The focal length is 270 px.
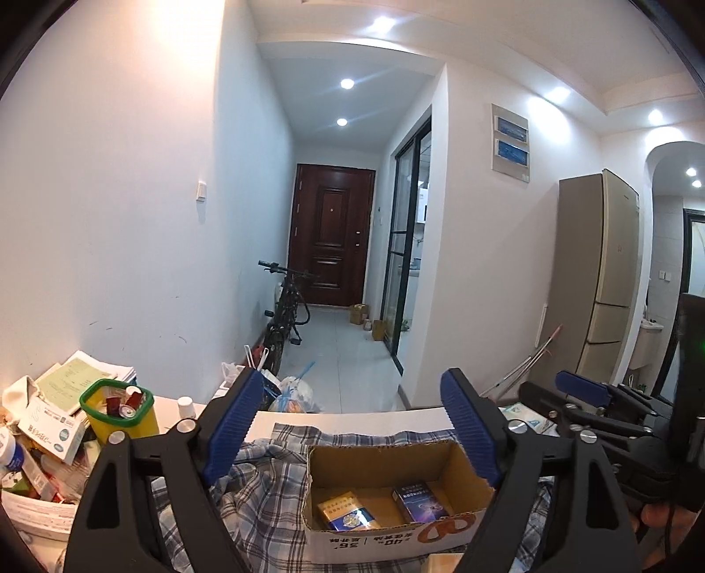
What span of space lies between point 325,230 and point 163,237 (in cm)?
325.6

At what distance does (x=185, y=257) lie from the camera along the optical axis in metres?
1.024

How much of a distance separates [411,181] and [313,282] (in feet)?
7.461

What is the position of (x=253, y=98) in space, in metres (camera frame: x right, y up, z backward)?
(-0.679, 1.361, -1.394)

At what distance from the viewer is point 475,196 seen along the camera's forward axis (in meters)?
1.403

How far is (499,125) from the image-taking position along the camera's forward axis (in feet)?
4.263

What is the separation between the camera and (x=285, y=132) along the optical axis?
8.520 feet

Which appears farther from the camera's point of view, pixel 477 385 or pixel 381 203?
pixel 381 203

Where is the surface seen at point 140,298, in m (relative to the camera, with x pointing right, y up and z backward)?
(-0.723, -0.001, -0.719)

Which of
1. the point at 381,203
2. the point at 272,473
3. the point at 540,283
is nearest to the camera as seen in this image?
the point at 272,473

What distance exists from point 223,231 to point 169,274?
60.5 cm

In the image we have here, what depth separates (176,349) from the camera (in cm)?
97.7

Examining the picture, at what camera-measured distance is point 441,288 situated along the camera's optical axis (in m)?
1.504

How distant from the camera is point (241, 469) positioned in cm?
29.5

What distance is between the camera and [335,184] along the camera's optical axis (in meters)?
3.834

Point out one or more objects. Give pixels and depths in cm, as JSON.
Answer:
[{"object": "gold-and-blue pack", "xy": [345, 516], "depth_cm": 25.0}, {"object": "plaid shirt", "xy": [264, 507], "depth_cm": 26.9}, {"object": "dark purple pack", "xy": [420, 502], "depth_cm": 27.6}, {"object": "white pill bottle", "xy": [185, 405], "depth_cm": 38.4}, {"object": "open cardboard box", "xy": [397, 462], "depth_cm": 31.6}]

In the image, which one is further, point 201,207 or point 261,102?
point 261,102

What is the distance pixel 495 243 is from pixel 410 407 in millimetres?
1199
